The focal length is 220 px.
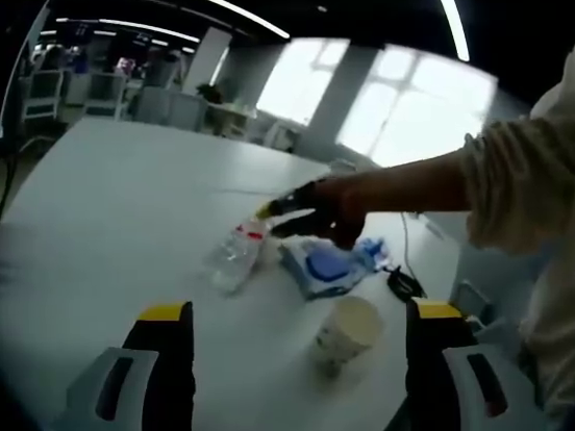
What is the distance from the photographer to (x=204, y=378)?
0.163m

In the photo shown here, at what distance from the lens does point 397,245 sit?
73.3cm

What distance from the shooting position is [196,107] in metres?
1.168

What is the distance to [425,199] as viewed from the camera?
21.2 cm

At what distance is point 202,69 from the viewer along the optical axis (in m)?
4.263

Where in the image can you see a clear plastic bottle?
(232, 254)

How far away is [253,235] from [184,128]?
46.39 inches

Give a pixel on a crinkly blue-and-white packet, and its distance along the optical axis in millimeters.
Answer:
(326, 265), 414 millimeters

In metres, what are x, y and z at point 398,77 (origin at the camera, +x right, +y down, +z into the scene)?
(1.456, -1.819, 2.234)

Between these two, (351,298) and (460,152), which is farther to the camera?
(351,298)

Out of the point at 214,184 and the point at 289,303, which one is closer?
the point at 289,303

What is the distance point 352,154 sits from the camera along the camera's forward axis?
2.801 m

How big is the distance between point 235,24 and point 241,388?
5.776 m

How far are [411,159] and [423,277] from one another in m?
2.130

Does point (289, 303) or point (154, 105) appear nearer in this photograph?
point (289, 303)

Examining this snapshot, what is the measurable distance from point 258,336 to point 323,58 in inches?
159.53

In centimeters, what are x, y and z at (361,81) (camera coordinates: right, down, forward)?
(105.7, -191.3, 262.0)

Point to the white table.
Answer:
(96,213)

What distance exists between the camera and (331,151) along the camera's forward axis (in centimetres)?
303.1

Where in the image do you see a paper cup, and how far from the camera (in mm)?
[344, 329], 195 mm

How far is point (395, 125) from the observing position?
92.84 inches
